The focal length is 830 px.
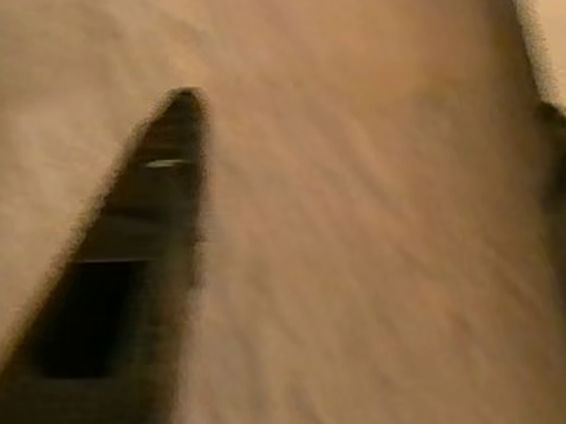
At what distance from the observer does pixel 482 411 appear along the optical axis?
22.77 inches

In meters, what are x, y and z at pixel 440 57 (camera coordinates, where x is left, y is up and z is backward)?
(-0.104, 0.102, -0.540)

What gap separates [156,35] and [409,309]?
24.4 centimetres

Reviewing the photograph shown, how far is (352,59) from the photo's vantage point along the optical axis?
531 millimetres

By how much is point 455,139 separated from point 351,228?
9.2 cm

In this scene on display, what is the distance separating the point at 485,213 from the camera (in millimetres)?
560

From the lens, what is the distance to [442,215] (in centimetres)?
55.5

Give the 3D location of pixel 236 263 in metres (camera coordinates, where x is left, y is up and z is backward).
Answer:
(0.030, -0.032, -0.536)

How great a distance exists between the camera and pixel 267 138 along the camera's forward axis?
20.80 inches

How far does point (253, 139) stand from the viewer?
527mm

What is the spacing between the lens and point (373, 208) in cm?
54.6

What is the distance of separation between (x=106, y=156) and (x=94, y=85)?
0.04 metres

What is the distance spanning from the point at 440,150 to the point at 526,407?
19.4cm

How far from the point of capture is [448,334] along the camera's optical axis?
1.859 feet

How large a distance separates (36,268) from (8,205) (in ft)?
0.14

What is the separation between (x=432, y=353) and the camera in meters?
0.57

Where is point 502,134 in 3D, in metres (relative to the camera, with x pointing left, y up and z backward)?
(-0.148, 0.053, -0.555)
